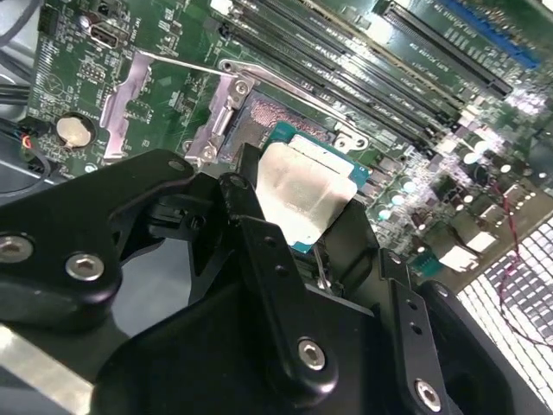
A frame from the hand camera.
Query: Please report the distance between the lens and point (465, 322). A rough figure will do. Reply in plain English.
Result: Point (465, 322) has a depth from the camera of 4 in.
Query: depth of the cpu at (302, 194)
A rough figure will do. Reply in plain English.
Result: From the lens, the cpu at (302, 194) is about 6 in away.
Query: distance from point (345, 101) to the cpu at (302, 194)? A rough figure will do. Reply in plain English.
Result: As the crow flies, point (345, 101) to the cpu at (302, 194) is 3 in.
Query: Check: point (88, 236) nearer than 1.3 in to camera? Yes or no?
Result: No
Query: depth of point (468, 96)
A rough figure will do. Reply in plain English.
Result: The camera sees point (468, 96) at a depth of 8 in.
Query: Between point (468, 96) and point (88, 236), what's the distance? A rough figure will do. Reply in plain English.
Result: Point (88, 236) lies at a distance from point (468, 96) of about 8 in.
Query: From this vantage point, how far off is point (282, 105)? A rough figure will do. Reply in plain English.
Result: From the lens, point (282, 105) is about 8 in away.
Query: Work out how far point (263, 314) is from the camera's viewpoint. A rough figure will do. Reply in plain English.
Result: Along the camera's viewing axis, point (263, 314) is 3 in out.
